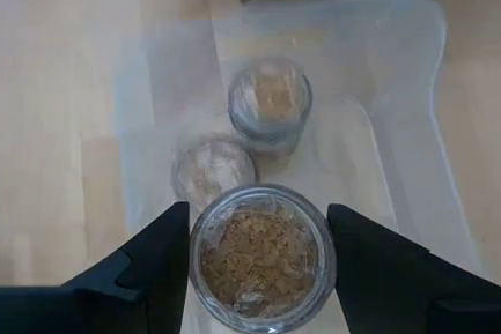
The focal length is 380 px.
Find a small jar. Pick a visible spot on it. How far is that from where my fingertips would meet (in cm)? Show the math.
Where the fingertips would meet: pixel (249, 222), depth ≈ 11.0 cm
Small jar: pixel (272, 262), depth ≈ 8.7 cm
Ahead = object depth - fingertip depth = 8.7 - 11.0 = -2.3 cm
Right of the fingertips ≈ 0.3 cm
Down from the fingertips ≈ 0.6 cm
Total distance = √(ahead² + right² + down²) = √((-2.3)² + 0.3² + 0.6²) = 2.4 cm
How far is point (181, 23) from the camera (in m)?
0.253
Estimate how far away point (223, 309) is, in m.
0.086
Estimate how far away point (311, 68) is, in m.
0.237
